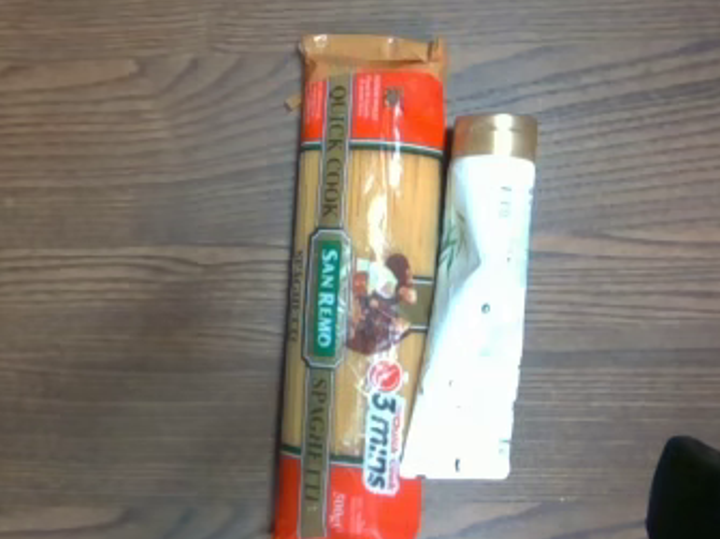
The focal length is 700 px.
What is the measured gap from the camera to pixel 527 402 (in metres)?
0.449

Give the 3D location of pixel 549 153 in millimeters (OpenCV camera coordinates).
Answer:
(117, -73, 453)

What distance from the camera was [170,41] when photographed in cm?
43.6

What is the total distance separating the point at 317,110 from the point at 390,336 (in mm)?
141

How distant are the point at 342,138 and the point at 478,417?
18.1 cm

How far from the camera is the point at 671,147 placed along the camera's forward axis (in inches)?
18.07

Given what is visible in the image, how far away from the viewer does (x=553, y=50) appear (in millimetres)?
455

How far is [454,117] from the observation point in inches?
17.69

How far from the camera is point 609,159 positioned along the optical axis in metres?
0.456

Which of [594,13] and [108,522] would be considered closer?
[108,522]

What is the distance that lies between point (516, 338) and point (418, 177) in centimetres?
10.9

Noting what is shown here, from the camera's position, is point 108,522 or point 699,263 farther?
point 699,263

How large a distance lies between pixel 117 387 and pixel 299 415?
120 mm

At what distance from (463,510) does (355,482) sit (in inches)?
3.30

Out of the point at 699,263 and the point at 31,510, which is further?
the point at 699,263

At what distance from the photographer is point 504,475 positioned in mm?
435

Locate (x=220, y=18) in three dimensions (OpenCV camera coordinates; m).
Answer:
(-0.091, -0.164, 0.439)

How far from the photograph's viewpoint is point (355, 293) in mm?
405

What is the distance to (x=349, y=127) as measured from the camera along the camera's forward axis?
16.16 inches

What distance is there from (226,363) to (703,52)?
35.9cm

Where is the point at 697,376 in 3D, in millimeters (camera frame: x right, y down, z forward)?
(202, 64, 457)
